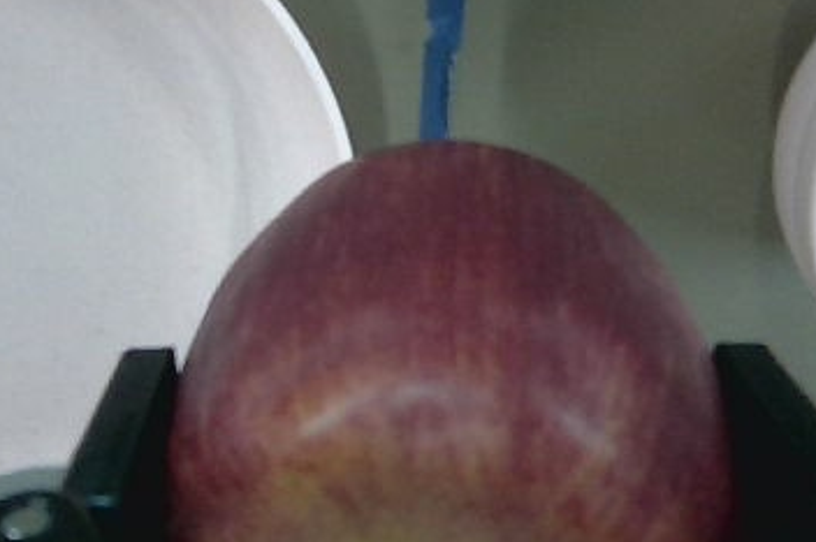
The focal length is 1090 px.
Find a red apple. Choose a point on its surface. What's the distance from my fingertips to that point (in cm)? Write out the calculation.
Where the fingertips would meet: at (442, 397), depth: about 15.9 cm
Red apple: at (450, 480), depth: about 11.6 cm
Ahead = object depth - fingertip depth = 11.6 - 15.9 = -4.3 cm
Right of the fingertips: about -0.2 cm
Down from the fingertips: about -0.2 cm
Distance = sqrt(ahead^2 + right^2 + down^2) = sqrt((-4.3)^2 + (-0.2)^2 + (-0.2)^2) = 4.3 cm
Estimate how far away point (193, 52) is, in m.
0.27
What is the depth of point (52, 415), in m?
0.29
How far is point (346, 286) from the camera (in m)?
0.13
